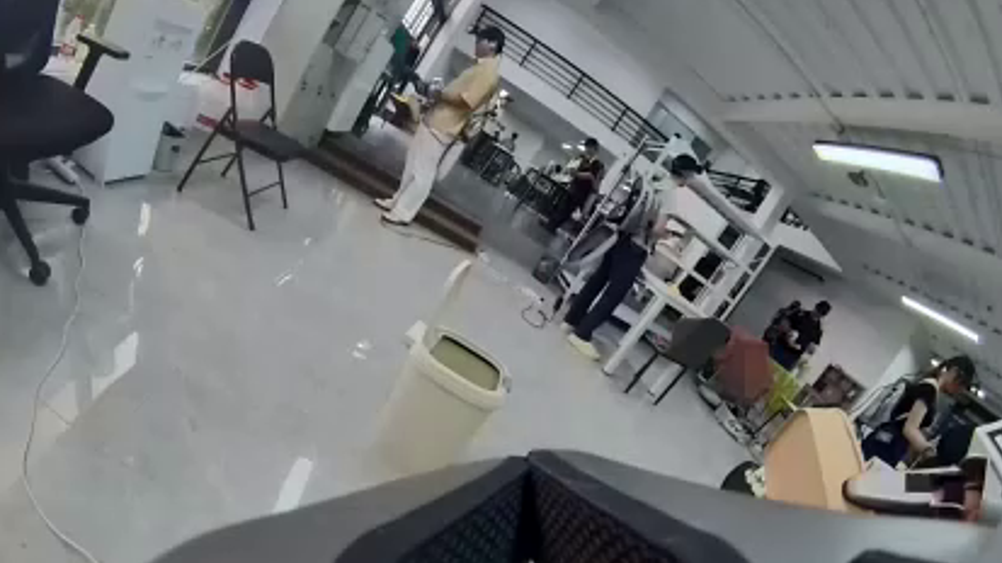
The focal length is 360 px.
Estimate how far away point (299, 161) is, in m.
2.71
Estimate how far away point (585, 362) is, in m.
2.52
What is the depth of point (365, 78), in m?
3.06
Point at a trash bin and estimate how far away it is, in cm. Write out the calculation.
Location: (447, 391)
Opposite edges: (408, 353), (500, 402)
Apparent size = √((500 − 408)² + (402 − 353)²) = 104 px
Physical size ≈ 25.8 cm
Depth = focal length × physical size / apparent size = 360 × 25.8 / 104 = 89.3 cm
